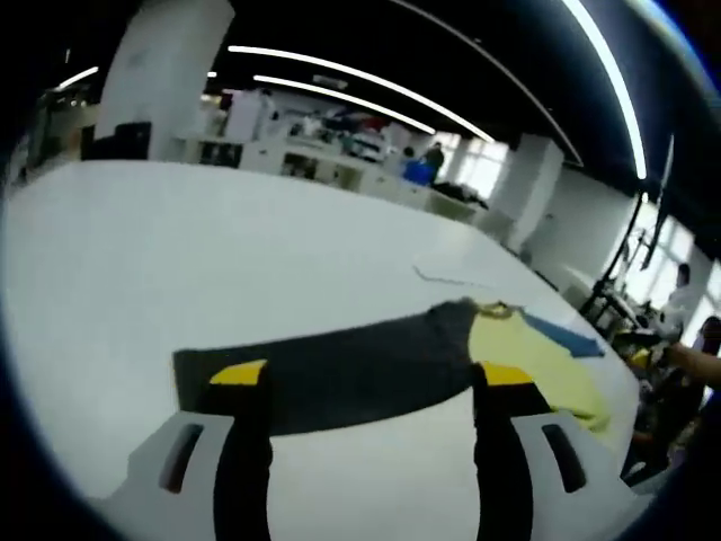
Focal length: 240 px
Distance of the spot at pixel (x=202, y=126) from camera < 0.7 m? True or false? false
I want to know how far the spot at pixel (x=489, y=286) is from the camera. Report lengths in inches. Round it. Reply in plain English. The estimated depth of the spot at pixel (x=489, y=286) from the camera is 21 in.
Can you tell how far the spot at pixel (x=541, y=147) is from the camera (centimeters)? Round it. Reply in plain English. The spot at pixel (x=541, y=147) sits 313 cm from the camera.
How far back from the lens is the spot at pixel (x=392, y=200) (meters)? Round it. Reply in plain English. The spot at pixel (x=392, y=200) has a depth from the camera of 2.32 m.
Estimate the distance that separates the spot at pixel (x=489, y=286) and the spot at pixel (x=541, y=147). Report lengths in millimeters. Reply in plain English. The segment joining the spot at pixel (x=489, y=286) and the spot at pixel (x=541, y=147) has a length of 4411 mm.
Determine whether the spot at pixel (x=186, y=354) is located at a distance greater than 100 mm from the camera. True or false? true
